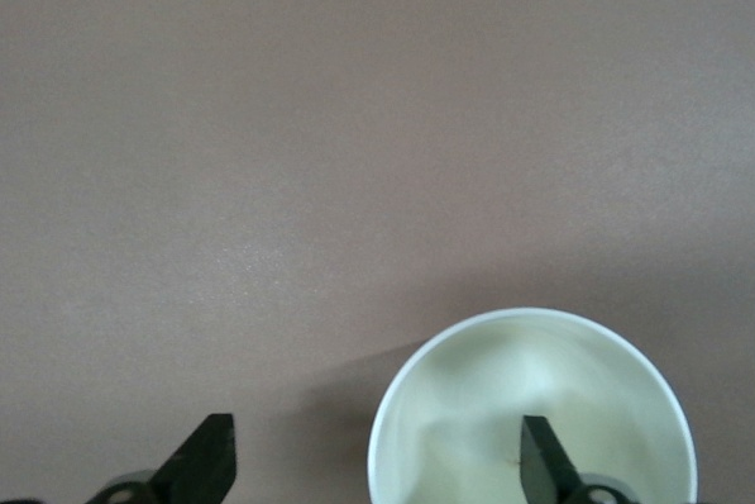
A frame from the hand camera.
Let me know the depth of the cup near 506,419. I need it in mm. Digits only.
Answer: 192
